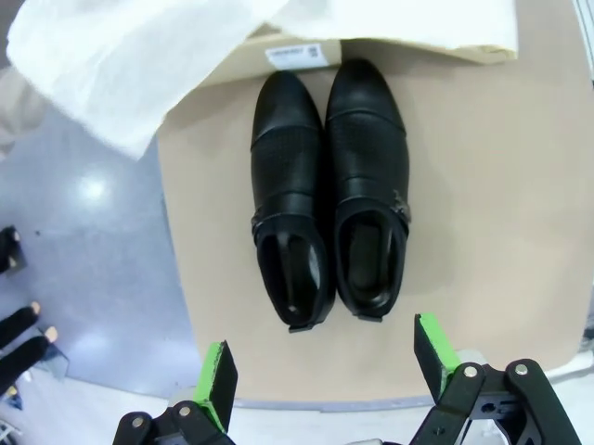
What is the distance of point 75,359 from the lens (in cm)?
169.0

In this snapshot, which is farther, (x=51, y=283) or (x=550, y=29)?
(x=51, y=283)

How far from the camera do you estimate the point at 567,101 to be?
0.314 meters

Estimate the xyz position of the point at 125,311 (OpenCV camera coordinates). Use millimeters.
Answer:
(-911, 362, 1527)

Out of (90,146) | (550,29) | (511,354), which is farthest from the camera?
(90,146)

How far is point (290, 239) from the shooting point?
32.4 cm

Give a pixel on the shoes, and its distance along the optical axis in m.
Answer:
(329, 195), 0.324 m

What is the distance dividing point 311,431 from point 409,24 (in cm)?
164.0

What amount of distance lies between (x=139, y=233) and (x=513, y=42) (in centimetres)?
150.8

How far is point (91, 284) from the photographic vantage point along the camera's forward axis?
1516 mm

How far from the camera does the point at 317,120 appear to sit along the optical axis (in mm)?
338

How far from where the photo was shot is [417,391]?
17.30 inches

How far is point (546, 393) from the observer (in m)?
0.074

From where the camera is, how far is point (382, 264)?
1.087 feet

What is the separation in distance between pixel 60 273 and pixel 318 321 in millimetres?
1823

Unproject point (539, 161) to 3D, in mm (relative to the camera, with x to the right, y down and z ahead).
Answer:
(296, -99, 341)

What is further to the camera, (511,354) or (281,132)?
(511,354)

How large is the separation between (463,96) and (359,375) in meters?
0.390
